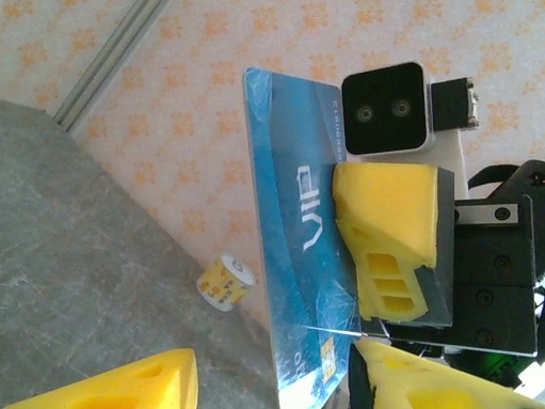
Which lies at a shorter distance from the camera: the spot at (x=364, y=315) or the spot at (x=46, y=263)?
The spot at (x=364, y=315)

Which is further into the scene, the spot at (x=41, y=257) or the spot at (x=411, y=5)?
The spot at (x=411, y=5)

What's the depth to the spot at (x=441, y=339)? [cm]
16.1 centimeters

